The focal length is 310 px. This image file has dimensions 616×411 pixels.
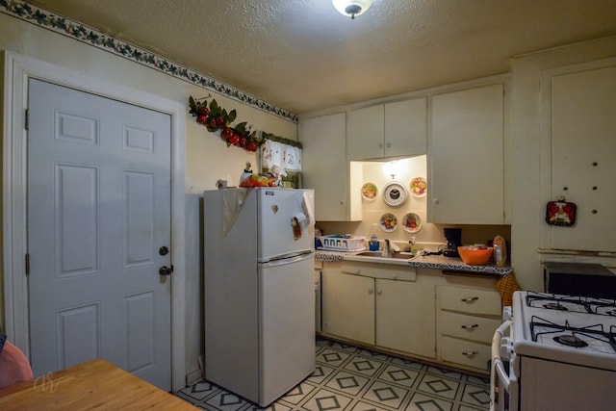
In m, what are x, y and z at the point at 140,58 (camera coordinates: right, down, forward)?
(-1.07, -0.94, 1.99)

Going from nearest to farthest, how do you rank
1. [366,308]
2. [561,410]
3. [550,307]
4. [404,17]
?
[561,410]
[550,307]
[404,17]
[366,308]

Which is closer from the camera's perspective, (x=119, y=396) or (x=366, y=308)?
(x=119, y=396)

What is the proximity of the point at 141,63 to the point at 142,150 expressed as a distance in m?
0.56

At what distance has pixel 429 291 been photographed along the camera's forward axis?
2.47 m

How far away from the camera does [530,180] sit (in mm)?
2125

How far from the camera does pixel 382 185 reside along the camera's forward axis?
330cm

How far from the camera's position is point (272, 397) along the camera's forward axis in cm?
206

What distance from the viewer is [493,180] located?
2438mm

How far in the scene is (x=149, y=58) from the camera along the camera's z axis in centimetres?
204

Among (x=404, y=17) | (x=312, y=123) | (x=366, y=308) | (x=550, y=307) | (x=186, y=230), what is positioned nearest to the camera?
(x=550, y=307)

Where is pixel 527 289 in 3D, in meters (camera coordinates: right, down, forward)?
(1.50, 0.57, 2.13)

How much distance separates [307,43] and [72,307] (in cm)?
204

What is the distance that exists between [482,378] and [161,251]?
8.22 feet

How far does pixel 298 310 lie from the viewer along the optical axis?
7.49 ft

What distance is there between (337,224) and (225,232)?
1.61 m

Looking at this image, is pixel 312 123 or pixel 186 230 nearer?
pixel 186 230

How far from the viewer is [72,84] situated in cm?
167

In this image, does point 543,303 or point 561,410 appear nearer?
point 561,410

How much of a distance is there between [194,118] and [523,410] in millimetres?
2407

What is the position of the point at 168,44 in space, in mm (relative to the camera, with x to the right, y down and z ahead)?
(-870, -1005, 1945)

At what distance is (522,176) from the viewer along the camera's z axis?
2152 mm

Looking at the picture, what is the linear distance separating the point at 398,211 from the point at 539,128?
1385 mm
